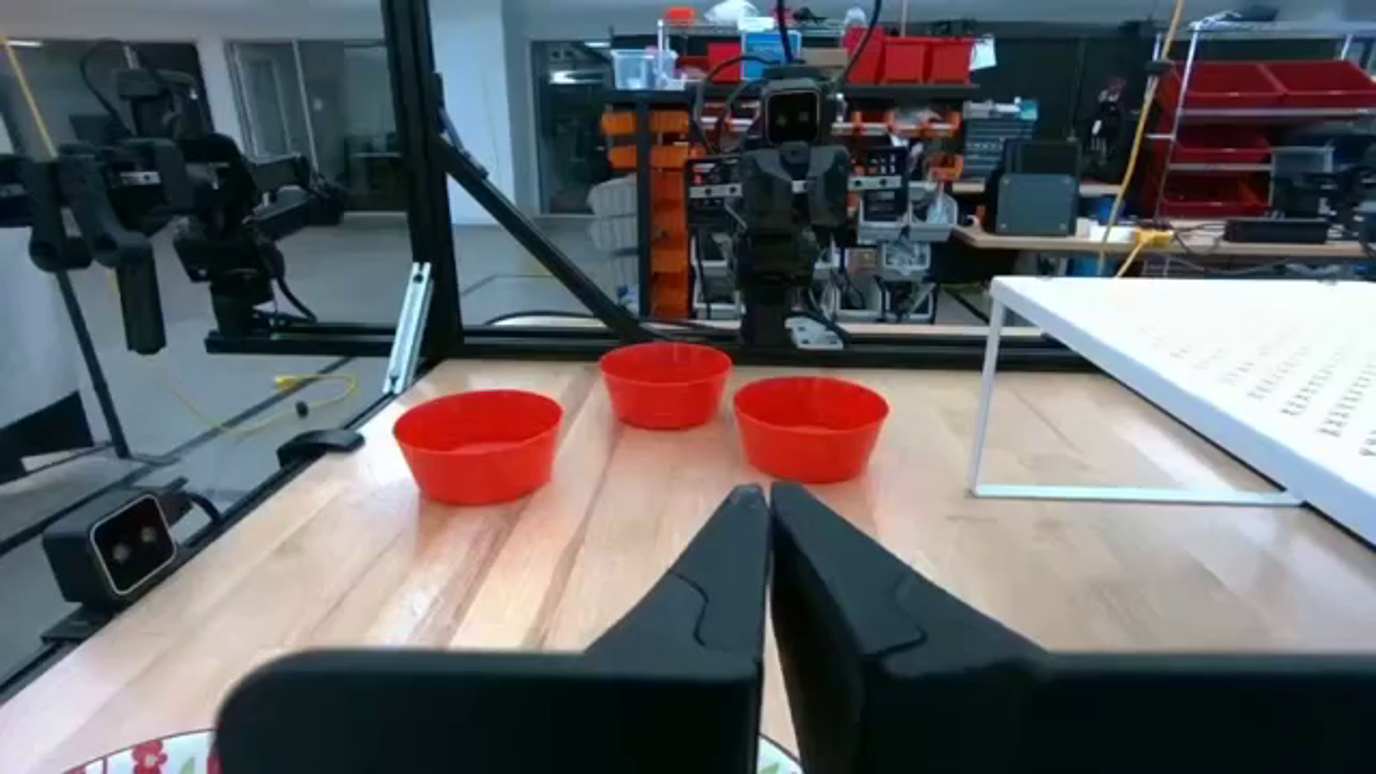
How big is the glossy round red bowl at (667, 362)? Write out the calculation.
Real size ≈ 10.5 cm
Edges: (607, 385), (723, 385)
Size in pixels = 723 − 607 = 116 px
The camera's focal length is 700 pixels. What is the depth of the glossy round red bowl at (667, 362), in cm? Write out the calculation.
Depth = focal length × real size ÷ size in pixels = 700 × 10.5 ÷ 116 = 63.4 cm
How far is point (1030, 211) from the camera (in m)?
2.133
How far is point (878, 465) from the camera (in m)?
0.569
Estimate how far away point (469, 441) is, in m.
0.575
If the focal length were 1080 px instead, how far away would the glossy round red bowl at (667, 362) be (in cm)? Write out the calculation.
Depth = focal length × real size ÷ size in pixels = 1080 × 10.5 ÷ 116 = 97.8 cm
